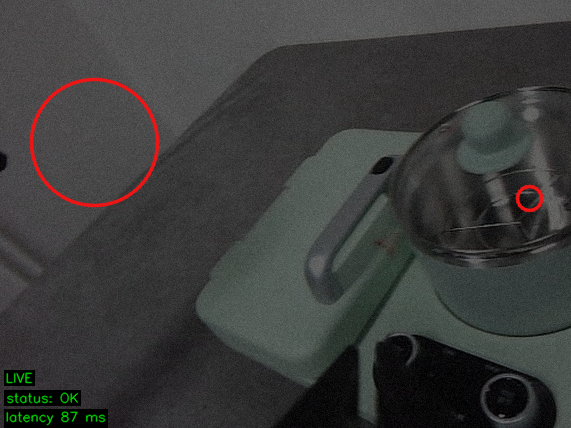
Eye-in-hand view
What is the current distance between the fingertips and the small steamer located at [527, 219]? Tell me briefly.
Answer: 29.1 cm, roughly.
